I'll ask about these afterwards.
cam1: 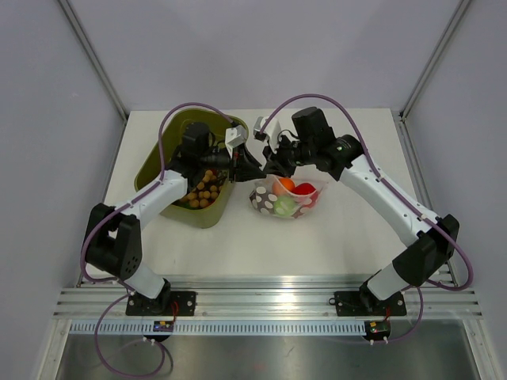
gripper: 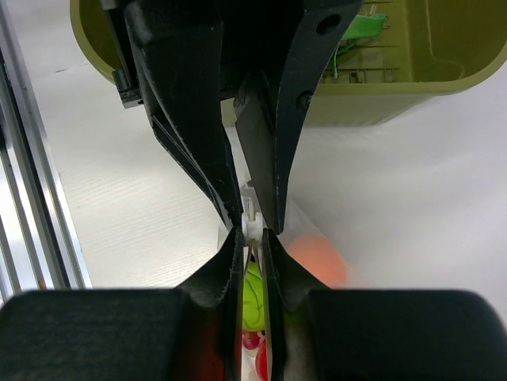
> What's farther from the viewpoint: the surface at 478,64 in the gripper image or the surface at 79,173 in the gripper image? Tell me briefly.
The surface at 79,173 in the gripper image is more distant.
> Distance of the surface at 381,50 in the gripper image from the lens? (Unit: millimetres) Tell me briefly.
I'd say 418 mm.
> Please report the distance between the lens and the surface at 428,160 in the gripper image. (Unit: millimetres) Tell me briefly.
Around 425 mm.
